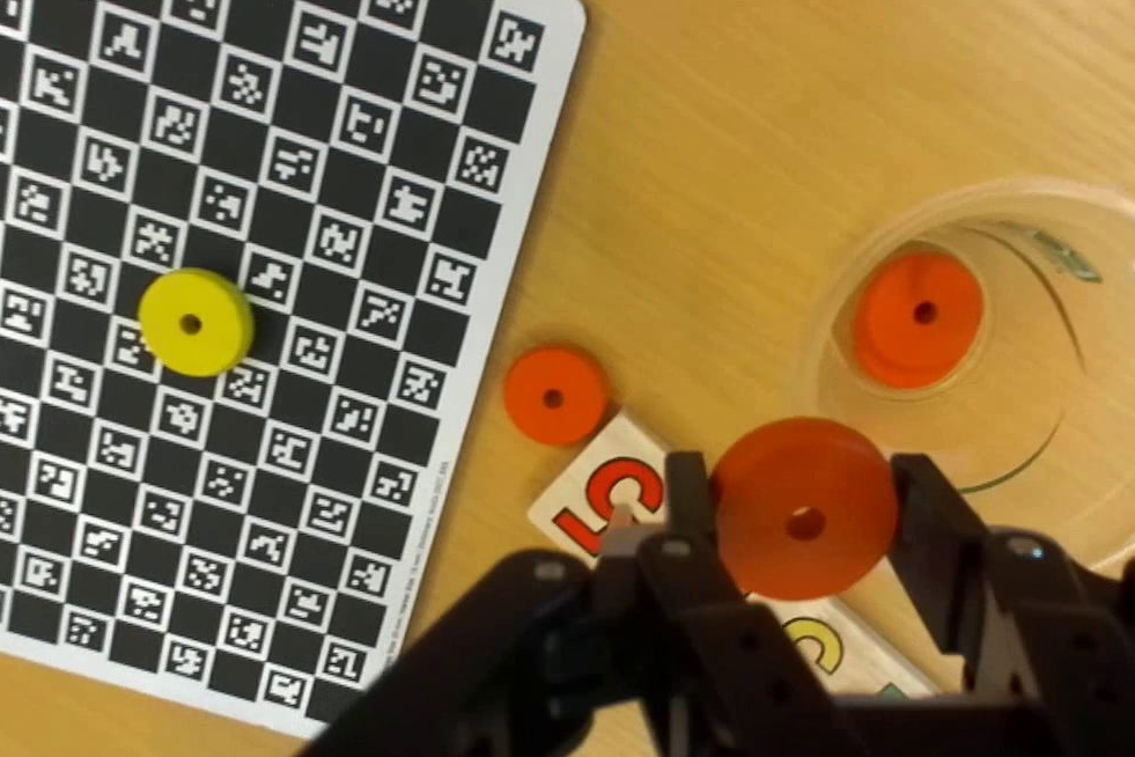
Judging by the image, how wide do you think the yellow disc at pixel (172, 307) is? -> 1.5 in.
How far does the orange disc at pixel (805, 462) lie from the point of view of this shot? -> 6.0 in.
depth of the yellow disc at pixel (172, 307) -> 11.2 in.
